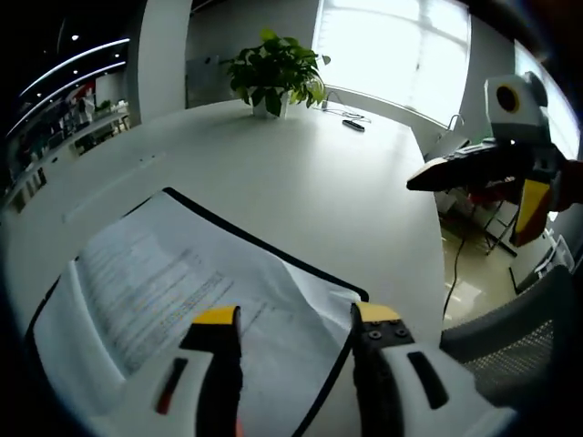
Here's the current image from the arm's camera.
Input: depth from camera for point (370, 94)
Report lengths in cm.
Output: 171.3 centimeters
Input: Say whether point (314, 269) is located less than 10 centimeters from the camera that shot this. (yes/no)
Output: no
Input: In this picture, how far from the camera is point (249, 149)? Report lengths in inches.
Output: 15.3 inches
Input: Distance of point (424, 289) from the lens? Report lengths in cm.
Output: 17.1 centimeters
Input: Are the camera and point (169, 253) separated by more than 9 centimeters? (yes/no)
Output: yes
